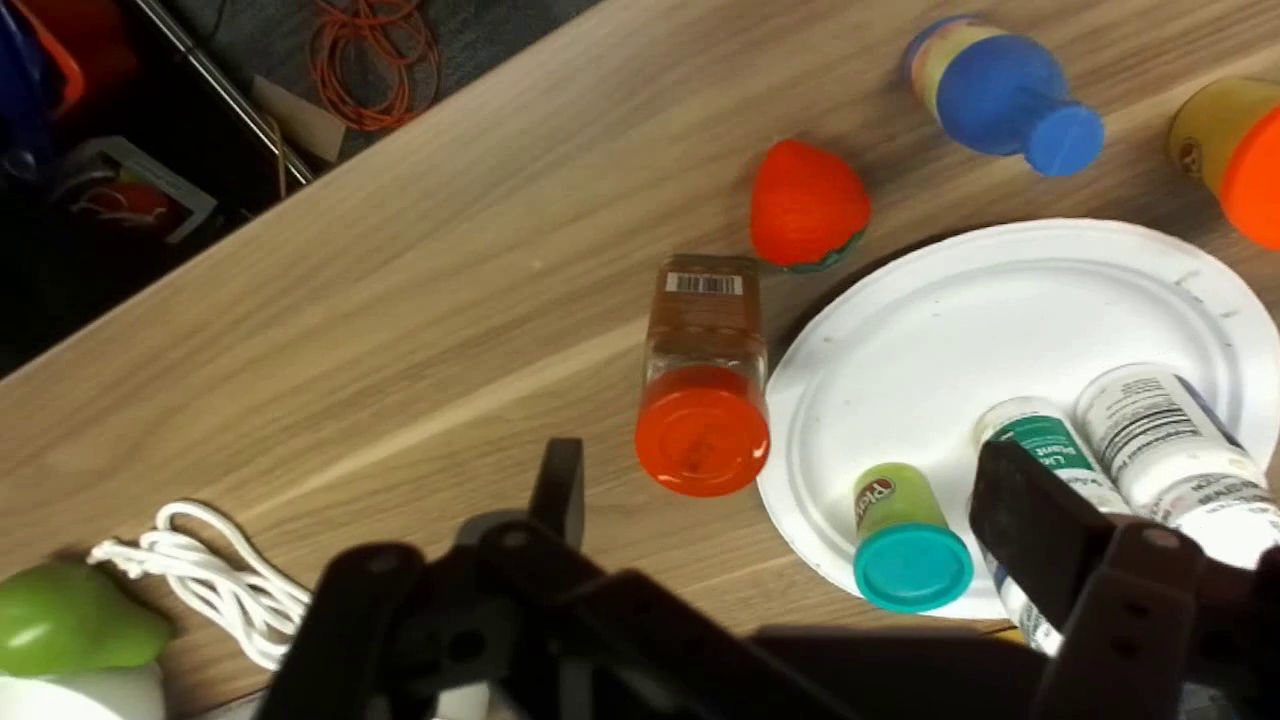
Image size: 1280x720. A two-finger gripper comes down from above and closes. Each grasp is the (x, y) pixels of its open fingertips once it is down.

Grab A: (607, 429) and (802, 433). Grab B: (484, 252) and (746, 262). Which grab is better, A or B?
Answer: A

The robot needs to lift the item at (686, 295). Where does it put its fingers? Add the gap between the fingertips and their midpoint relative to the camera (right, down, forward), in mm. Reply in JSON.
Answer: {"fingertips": [[614, 389], [795, 397]], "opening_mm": 64, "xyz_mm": [21, 10, 258]}

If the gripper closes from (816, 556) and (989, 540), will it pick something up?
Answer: Yes

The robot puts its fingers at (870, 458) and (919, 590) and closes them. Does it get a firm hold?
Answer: Yes

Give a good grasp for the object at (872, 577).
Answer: [[824, 541], [979, 511]]

